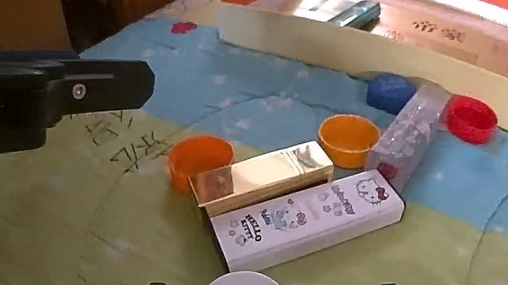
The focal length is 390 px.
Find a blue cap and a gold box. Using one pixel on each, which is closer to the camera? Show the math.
Blue cap: pixel (388, 90), depth ≈ 21.7 cm
Gold box: pixel (261, 175), depth ≈ 16.0 cm
Depths: 16.0 < 21.7
Answer: gold box
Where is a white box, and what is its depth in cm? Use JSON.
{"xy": [309, 221], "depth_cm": 15.0}
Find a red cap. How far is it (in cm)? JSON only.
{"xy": [472, 118], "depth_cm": 21.0}
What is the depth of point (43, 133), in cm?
8.5
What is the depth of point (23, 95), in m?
0.076
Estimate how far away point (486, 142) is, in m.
0.200
